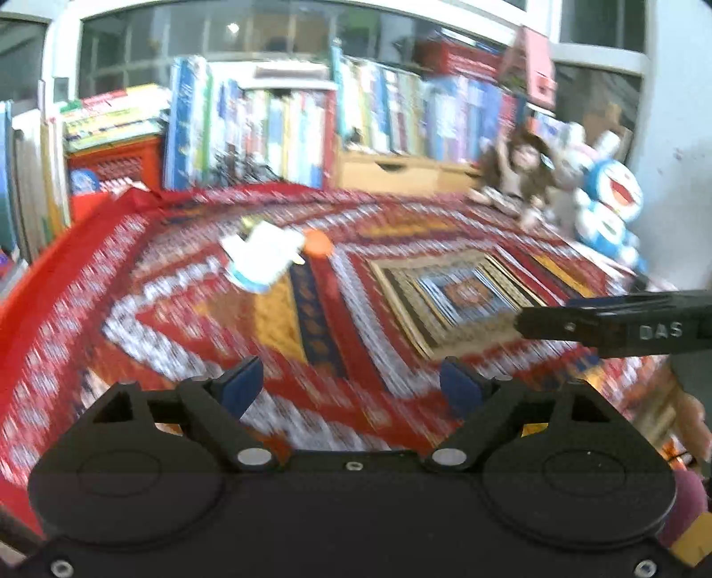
Query: Which of the spot at (115, 419) or the spot at (153, 283) is the shorter distance from the camera?
Result: spot at (115, 419)
Query: For this image, determine the depth of the blue-and-white plush toy. I need it in inches. (Use "NOT_FOUND" if it's out of view.)
Result: 22.5
Query: Locate the brown-haired doll with one point. (Use "NOT_FOUND" if it's out of view.)
Result: (518, 174)
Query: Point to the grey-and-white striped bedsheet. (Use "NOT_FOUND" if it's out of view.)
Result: NOT_FOUND
Query: Give the depth of the small orange scrap relative to the camera. I need it in inches. (Use "NOT_FOUND" if it's out of view.)
Result: 17.7
Query: What is the distance between the camera and the flat white-and-blue paper wrapper? I need it in inches. (Use "NOT_FOUND" if it's out of view.)
Result: 15.6
